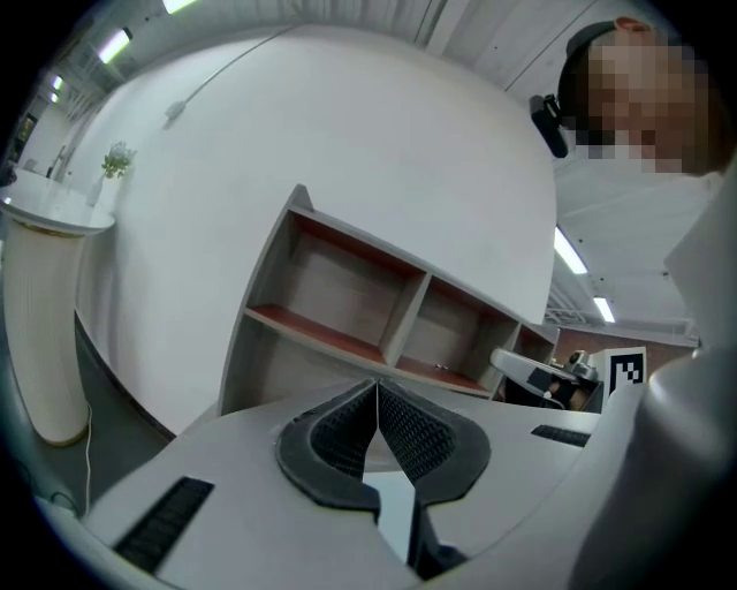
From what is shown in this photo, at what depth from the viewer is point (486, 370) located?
42.1cm

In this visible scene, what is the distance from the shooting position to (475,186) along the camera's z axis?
1.689 feet

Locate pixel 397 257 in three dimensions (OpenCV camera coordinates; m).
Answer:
(0.052, -0.075, 0.345)

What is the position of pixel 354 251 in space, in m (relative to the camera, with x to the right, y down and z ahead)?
(-0.045, -0.107, 0.428)

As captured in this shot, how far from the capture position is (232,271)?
0.398 m

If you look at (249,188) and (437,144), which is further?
(437,144)

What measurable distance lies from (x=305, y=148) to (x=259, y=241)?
1.071 ft

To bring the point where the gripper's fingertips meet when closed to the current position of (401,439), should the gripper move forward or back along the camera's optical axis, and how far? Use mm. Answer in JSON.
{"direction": "back", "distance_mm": 30}

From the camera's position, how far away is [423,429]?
67 mm

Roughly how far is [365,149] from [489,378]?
0.771m

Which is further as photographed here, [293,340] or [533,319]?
[533,319]

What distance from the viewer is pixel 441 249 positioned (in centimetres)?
48.8

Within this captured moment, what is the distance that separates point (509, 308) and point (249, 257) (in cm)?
84.2

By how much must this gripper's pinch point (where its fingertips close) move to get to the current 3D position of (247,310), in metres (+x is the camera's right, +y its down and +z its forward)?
(-0.240, -0.024, 0.173)

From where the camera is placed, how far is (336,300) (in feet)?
1.451

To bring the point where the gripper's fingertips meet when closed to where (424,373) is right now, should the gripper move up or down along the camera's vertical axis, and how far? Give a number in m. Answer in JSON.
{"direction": "down", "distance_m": 0.126}

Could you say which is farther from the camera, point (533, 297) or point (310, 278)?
point (533, 297)

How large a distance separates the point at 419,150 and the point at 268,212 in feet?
1.722

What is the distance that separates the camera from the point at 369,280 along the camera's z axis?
0.454m

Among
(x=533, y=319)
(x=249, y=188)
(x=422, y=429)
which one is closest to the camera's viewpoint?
(x=422, y=429)

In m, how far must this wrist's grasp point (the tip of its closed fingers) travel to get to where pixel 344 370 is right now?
0.367

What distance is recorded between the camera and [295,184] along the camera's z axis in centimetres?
42.5

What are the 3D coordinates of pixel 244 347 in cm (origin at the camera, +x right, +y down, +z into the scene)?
(-28.2, 11.7, 32.8)

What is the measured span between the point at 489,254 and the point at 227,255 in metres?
0.808

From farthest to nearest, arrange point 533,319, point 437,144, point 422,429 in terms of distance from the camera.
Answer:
1. point 533,319
2. point 437,144
3. point 422,429

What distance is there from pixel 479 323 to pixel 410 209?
415 millimetres

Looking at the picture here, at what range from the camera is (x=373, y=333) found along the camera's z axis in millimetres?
457
